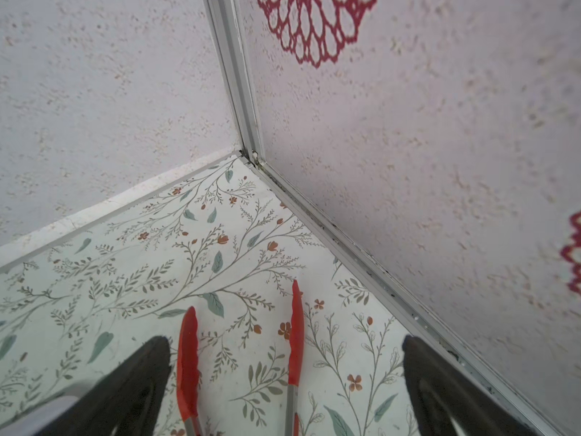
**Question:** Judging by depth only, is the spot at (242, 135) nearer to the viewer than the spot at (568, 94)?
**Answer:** No

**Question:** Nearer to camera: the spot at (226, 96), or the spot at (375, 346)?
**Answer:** spot at (375, 346)

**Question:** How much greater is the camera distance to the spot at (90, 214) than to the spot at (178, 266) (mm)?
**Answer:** 87

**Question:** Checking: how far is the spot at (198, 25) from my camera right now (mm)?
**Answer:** 368

